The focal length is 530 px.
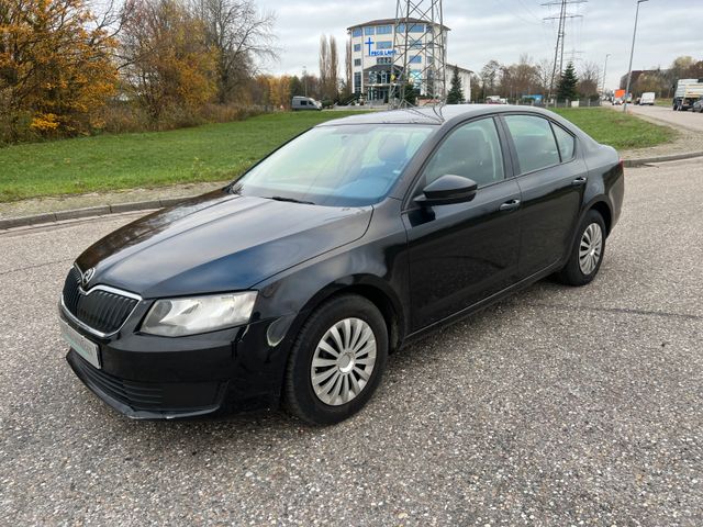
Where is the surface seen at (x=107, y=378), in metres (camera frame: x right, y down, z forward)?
(-1.13, 0.53, 2.45)

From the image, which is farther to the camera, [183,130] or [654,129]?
[183,130]

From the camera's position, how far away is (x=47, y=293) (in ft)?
15.7

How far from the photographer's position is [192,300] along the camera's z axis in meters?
2.28

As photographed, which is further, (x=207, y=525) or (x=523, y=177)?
(x=523, y=177)

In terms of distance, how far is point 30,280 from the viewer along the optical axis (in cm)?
522

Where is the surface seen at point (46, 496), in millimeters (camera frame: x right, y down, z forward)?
(-1301, 996, 2254)

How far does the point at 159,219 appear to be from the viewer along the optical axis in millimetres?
3223

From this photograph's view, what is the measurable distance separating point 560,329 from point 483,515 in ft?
6.58

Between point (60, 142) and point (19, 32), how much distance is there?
14.7 feet

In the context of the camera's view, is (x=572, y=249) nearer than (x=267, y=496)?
No

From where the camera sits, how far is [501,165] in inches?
143

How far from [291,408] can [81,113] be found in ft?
89.9

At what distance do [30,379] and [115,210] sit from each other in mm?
6213

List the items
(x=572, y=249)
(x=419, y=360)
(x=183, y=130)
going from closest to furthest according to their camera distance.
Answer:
1. (x=419, y=360)
2. (x=572, y=249)
3. (x=183, y=130)

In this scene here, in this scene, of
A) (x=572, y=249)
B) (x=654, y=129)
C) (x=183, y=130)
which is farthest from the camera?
(x=183, y=130)

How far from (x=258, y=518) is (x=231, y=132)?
1147 inches

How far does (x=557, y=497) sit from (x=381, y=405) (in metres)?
1.01

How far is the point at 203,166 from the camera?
13.9m

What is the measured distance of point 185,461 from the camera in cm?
247

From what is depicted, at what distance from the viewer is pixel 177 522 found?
211 centimetres

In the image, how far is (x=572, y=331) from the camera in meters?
3.74

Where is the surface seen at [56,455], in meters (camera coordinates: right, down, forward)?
(-1.42, 0.92, 2.54)
